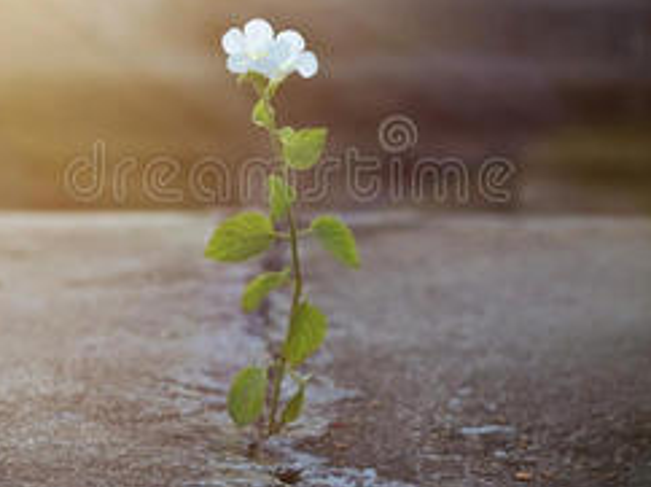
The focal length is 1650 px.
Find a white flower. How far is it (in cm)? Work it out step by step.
Location: (267, 52)
Opposite edges: (224, 41), (316, 63)
Apparent size = sqrt((316 - 224)^2 + (63 - 41)^2) = 95 px
Actual size ≈ 2.9 cm
Depth = focal length * actual size / apparent size = 1650 * 2.9 / 95 = 50.4 cm
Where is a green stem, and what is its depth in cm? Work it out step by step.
Location: (294, 300)
Opposite edges: (273, 125), (273, 434)
Apparent size = 434 - 125 = 309 px
Actual size ≈ 9.8 cm
Depth = focal length * actual size / apparent size = 1650 * 9.8 / 309 = 52.3 cm
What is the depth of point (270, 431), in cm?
52.8
